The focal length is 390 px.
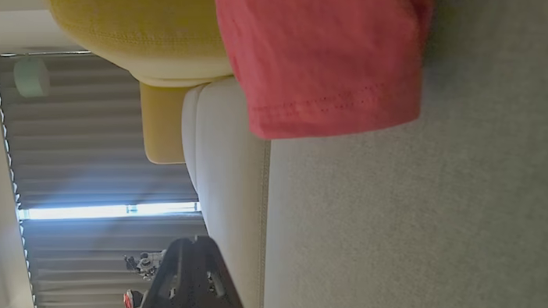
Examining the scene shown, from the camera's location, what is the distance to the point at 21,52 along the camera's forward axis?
10.559 feet

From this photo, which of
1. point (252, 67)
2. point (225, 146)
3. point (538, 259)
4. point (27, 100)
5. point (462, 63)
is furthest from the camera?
point (27, 100)

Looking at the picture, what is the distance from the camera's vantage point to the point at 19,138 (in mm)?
3474

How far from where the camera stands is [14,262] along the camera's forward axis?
3.469m

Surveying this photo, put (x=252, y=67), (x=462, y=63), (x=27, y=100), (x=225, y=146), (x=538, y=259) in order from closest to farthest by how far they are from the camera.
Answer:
(x=538, y=259) < (x=462, y=63) < (x=252, y=67) < (x=225, y=146) < (x=27, y=100)

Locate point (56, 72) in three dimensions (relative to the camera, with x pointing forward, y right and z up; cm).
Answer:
(353.0, -207.8, 82.0)

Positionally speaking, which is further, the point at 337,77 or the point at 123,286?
the point at 123,286

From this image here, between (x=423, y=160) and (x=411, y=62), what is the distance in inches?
1.84

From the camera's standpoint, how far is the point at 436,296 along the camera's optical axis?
0.592 feet

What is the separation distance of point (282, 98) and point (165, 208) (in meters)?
3.997

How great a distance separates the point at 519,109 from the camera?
0.152 m

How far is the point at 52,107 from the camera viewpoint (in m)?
3.550

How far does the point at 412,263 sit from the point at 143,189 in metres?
3.974

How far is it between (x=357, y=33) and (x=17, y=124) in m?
4.167

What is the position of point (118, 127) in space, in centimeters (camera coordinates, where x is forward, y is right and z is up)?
(376.3, -155.3, 29.0)

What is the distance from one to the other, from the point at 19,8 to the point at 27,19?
212 millimetres

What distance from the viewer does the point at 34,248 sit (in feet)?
11.850

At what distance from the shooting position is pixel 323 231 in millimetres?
282

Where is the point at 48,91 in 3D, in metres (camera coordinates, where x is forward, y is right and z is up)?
(3.513, -2.166, 0.640)

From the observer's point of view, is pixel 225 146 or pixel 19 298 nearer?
pixel 225 146

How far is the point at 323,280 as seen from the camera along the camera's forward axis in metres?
0.280

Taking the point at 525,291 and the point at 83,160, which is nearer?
the point at 525,291

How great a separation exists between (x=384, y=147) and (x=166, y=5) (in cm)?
43.6
